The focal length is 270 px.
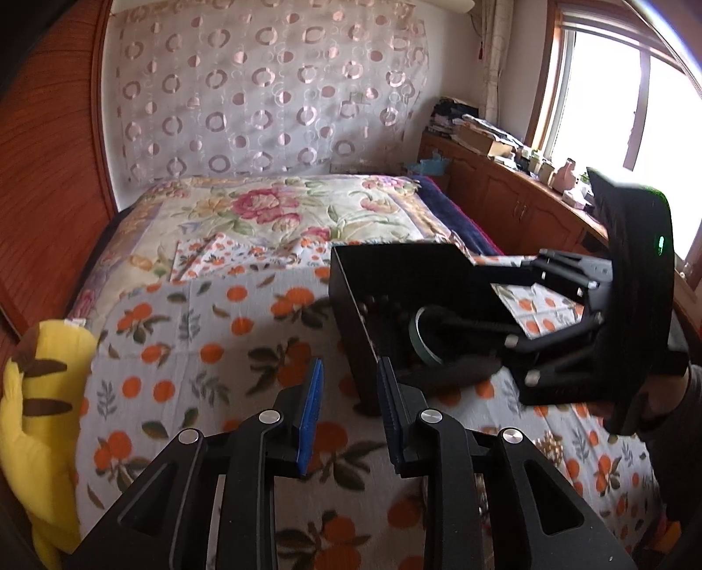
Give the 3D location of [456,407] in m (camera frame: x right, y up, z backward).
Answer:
(0.084, -0.086, -0.190)

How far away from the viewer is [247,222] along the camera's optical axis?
0.864m

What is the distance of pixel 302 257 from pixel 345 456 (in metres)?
0.643

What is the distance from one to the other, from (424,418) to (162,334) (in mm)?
232

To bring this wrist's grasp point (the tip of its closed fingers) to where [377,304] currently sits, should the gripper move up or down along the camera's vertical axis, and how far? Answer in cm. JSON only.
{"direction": "up", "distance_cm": 2.9}

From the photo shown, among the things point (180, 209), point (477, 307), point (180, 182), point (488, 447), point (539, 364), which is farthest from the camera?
point (180, 182)

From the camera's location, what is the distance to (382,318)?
24.5 centimetres

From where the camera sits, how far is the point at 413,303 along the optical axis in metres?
0.263

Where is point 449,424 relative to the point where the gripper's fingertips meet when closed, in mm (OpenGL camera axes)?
(29, -2, 61)

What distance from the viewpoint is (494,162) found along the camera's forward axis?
4.400 ft

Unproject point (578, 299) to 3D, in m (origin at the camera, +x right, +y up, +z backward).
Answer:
(0.161, -0.001, -0.140)

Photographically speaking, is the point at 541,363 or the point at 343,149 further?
the point at 343,149

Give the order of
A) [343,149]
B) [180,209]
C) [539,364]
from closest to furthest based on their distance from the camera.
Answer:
[539,364] → [180,209] → [343,149]

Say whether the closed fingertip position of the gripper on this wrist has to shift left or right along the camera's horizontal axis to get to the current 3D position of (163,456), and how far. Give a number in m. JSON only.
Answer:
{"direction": "left", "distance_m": 0.052}

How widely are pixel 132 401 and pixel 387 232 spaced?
2.840ft

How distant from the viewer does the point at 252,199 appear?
991 mm

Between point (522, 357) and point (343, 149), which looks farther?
point (343, 149)

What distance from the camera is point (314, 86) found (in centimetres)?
142.1

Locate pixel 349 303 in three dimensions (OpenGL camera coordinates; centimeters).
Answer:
(-0.1, -0.3, -18.7)

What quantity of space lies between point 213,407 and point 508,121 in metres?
2.331

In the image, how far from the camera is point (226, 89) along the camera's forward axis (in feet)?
4.058

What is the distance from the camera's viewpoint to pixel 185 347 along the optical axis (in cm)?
19.7

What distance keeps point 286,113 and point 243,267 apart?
1.495 metres

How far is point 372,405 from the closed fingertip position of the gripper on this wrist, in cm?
5.9

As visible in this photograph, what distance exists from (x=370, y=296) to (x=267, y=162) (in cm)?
188.7

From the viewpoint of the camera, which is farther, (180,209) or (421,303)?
(180,209)

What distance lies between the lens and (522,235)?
1.285 metres
